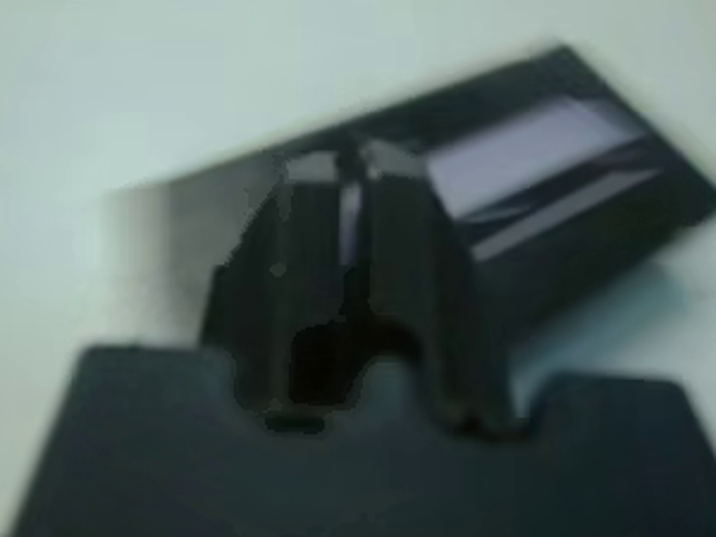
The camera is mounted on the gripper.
pixel x=41, y=158 camera range: 14.0 cm
sensor-to-pixel x=624, y=239 distance: 13.6 cm
measured depth of pixel x=1, y=409: 11.4 cm
